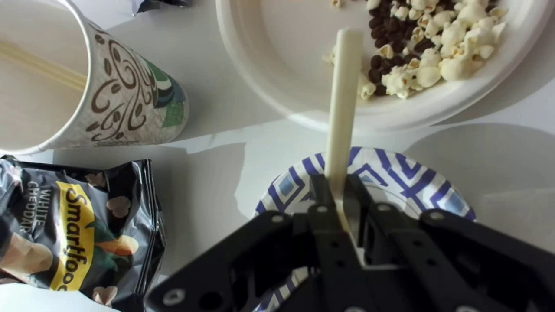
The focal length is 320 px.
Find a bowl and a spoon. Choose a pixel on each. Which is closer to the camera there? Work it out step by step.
Bowl: pixel (433, 186), depth: about 18.9 cm
Spoon: pixel (344, 86), depth: about 14.7 cm
Comparison: 14.7 < 18.9
Answer: spoon
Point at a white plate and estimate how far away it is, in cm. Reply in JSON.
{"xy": [278, 56], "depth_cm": 25.3}
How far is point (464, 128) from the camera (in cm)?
21.5
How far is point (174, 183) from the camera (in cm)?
27.7
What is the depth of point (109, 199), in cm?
26.1
